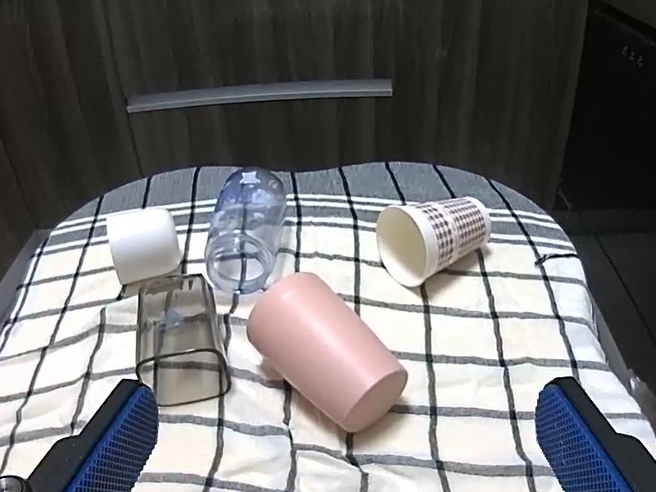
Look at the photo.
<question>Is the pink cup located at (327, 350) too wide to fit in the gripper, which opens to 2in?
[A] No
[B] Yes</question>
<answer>[B]</answer>
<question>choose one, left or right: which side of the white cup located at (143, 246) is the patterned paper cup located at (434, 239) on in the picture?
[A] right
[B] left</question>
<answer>[A]</answer>
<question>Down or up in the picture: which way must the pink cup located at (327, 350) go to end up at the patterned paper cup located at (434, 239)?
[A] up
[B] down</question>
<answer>[A]</answer>
